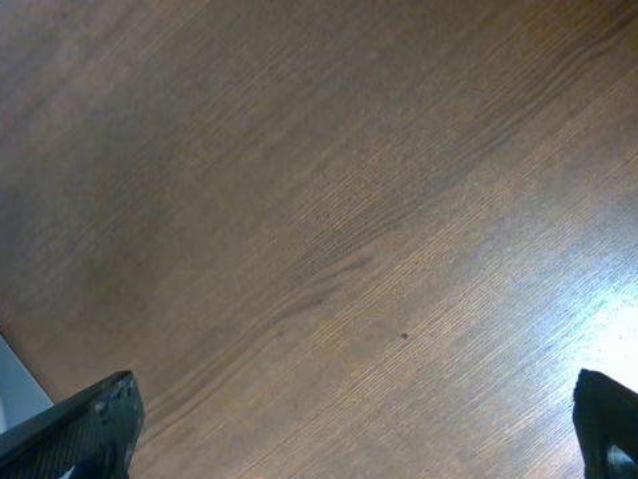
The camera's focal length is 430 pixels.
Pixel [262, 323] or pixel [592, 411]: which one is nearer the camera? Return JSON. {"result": "pixel [592, 411]"}
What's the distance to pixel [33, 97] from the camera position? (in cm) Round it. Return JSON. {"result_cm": 42}
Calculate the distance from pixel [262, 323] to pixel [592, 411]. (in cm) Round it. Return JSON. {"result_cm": 32}
